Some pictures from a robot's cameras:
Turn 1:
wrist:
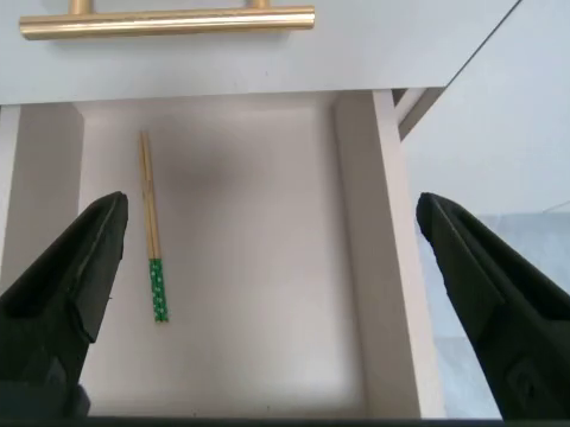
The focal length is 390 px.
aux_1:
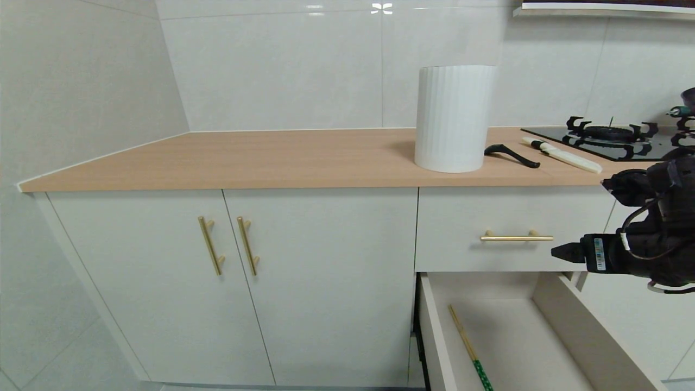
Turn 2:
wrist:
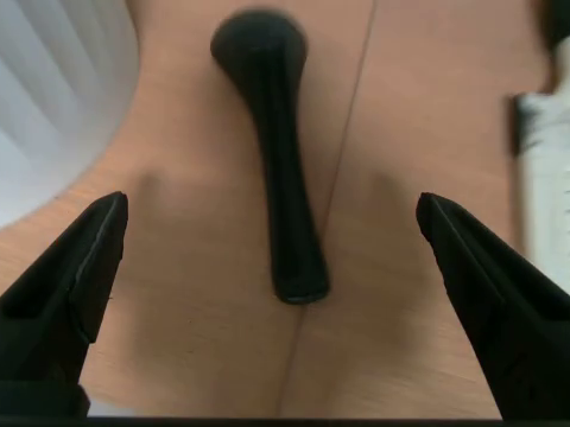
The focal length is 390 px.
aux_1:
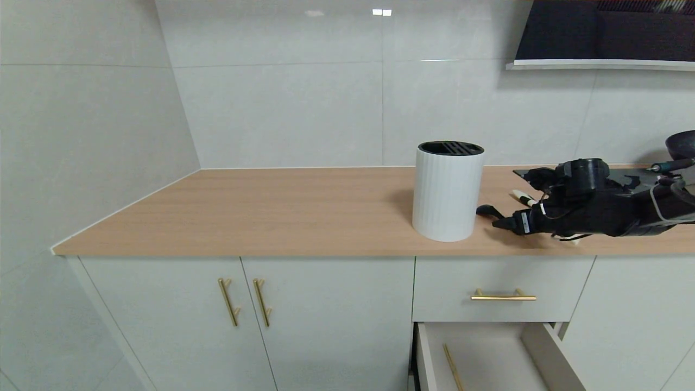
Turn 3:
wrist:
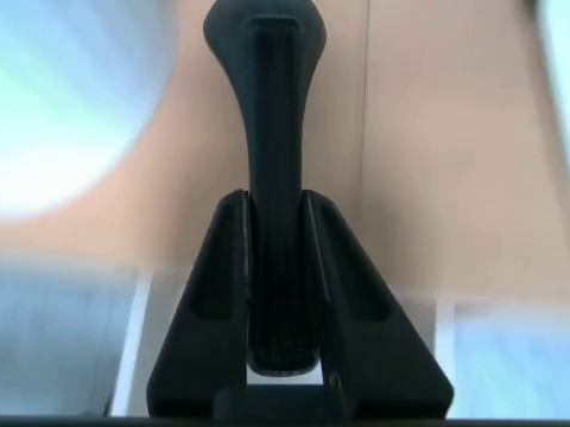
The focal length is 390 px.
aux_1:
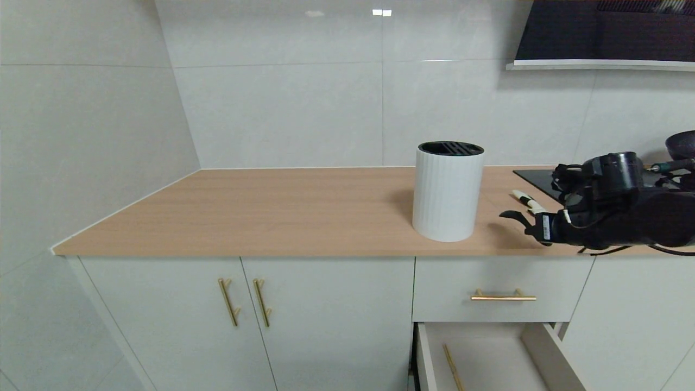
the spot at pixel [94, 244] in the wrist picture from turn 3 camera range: 20.7 centimetres.
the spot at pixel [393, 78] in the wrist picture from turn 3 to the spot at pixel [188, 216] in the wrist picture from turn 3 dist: 13.8 centimetres.
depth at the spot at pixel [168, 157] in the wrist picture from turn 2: 19.4 centimetres.
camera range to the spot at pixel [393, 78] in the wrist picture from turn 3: 22.4 centimetres.
